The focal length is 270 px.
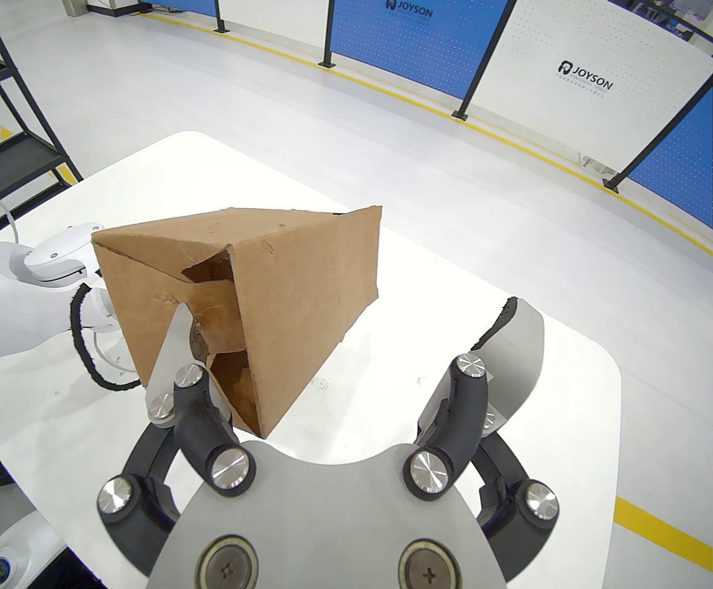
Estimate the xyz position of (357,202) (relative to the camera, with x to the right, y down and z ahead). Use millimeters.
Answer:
(130, -514, 1572)

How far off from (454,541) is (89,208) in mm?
637

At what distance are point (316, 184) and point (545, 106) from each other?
2.033 meters

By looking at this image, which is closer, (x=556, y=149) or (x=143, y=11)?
(x=556, y=149)

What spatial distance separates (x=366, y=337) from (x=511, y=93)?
2.718 m

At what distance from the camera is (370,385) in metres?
0.352

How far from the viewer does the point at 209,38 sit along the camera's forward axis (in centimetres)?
272.8

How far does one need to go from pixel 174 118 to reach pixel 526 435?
97.41 inches

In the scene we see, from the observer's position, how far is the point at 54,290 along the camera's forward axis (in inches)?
8.97

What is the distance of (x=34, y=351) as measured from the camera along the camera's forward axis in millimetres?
329

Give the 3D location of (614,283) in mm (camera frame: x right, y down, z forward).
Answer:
(1716, -43, 1463)

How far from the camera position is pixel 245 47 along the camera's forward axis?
2681 millimetres

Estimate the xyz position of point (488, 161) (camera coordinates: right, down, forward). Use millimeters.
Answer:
(1217, -1008, 1988)

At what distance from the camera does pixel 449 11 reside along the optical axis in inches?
71.92

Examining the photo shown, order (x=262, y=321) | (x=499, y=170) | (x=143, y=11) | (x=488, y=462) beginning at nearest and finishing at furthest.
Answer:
(x=488, y=462) < (x=262, y=321) < (x=499, y=170) < (x=143, y=11)

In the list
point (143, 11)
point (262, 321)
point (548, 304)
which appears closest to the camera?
point (262, 321)

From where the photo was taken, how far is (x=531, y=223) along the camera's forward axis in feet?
5.441

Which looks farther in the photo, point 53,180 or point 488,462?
point 53,180

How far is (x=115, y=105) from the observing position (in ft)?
6.147

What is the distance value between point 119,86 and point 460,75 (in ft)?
9.100

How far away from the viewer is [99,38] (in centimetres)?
256.7

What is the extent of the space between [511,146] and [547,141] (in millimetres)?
332

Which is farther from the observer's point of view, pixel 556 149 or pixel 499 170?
pixel 556 149
